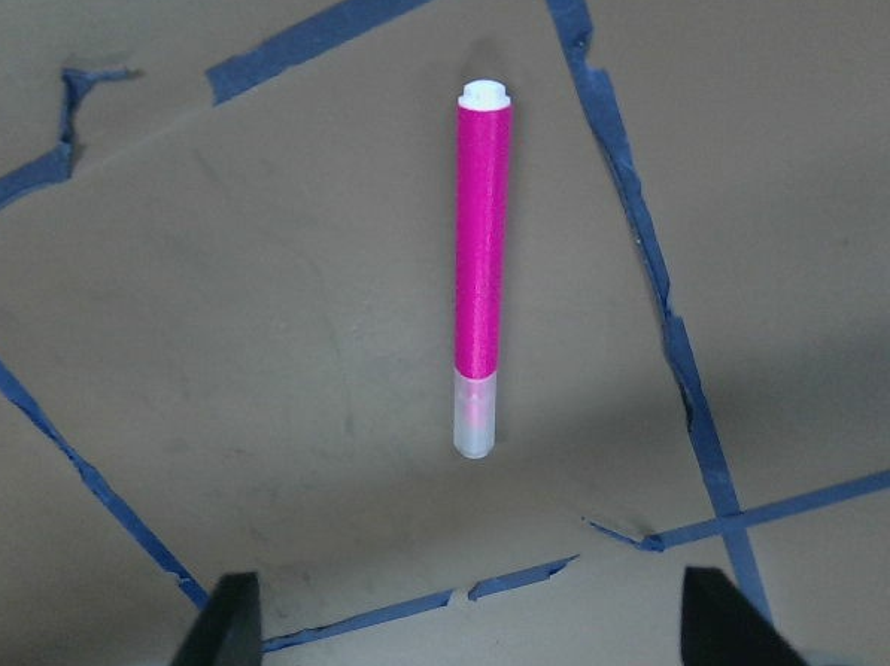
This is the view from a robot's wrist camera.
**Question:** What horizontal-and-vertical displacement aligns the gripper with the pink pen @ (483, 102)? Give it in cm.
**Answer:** right: 0.7 centimetres; up: 12.2 centimetres

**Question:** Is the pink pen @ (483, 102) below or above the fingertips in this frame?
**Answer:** above

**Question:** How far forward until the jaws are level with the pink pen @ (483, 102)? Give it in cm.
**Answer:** 4.8 centimetres

